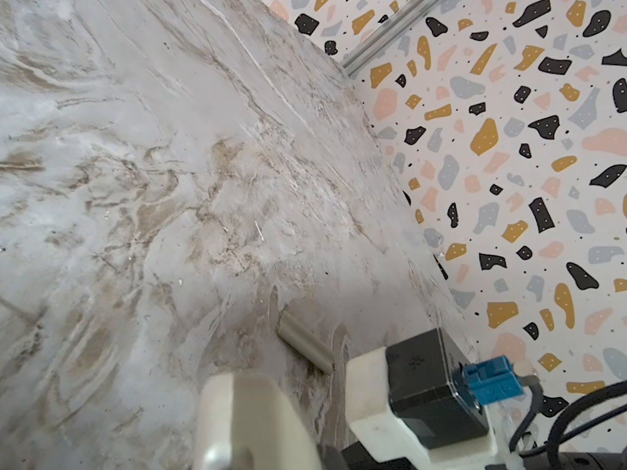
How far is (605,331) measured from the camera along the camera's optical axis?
0.720 m

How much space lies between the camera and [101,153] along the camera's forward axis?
25.2 cm

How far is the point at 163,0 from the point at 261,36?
0.195 m

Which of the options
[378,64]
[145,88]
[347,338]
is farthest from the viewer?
[378,64]

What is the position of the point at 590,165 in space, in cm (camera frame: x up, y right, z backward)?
(10.4, 43.7, -74.2)

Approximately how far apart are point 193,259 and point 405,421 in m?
0.169

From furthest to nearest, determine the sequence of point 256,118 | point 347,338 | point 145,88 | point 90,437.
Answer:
point 256,118
point 347,338
point 145,88
point 90,437

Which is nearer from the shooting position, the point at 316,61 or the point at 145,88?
the point at 145,88

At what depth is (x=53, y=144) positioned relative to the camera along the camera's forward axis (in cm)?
22.6

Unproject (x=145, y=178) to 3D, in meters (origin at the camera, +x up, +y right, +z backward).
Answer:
(0.036, -0.115, -0.274)

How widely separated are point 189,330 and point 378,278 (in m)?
0.310

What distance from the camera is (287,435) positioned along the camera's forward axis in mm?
67

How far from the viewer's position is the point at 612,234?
0.724m

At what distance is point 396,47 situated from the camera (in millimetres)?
899

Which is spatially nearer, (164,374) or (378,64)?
(164,374)

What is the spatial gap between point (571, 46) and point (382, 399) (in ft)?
2.599

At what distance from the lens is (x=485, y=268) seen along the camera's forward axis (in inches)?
31.58

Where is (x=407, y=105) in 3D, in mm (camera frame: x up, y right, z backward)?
(244, 182, -884)

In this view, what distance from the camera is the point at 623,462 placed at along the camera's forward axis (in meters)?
0.197

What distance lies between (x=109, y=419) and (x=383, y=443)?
123mm

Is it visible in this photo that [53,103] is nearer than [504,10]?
Yes

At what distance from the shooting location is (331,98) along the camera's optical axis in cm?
71.9

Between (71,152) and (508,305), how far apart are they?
741 millimetres
